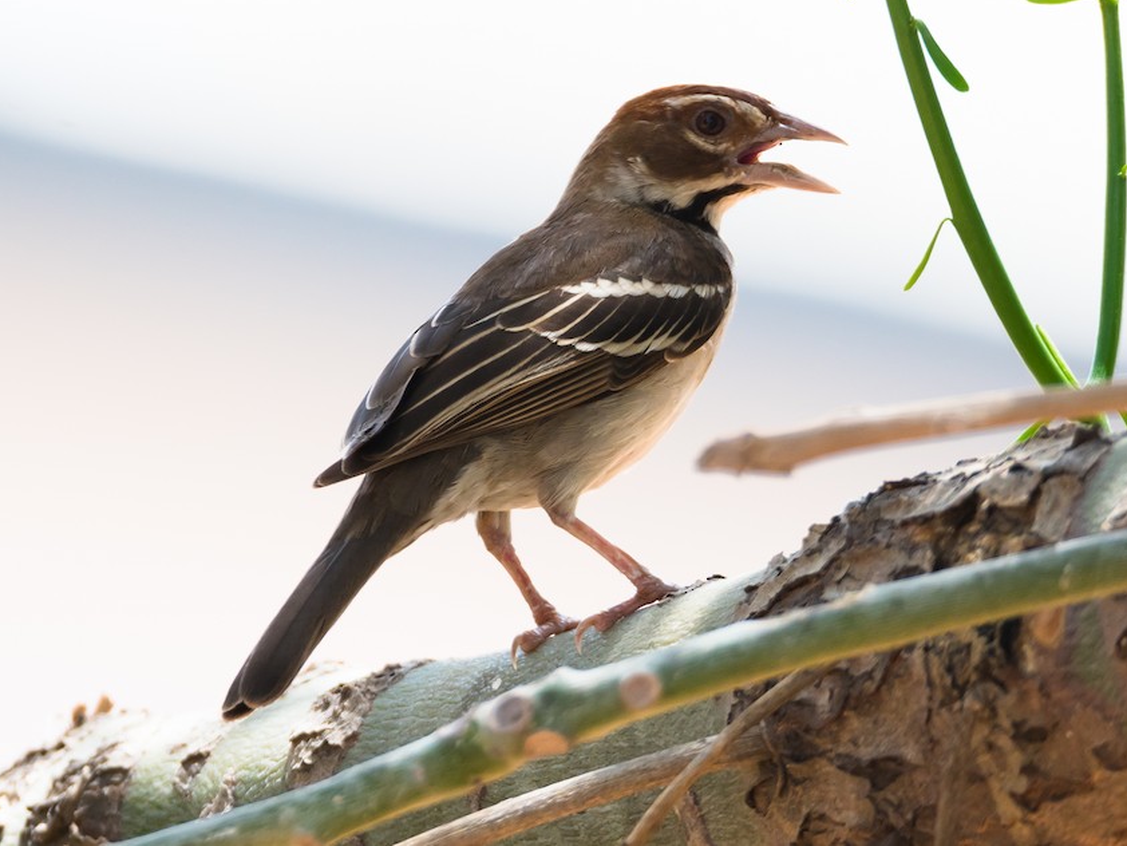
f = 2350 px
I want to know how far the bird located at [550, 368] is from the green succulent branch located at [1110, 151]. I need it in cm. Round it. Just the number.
16
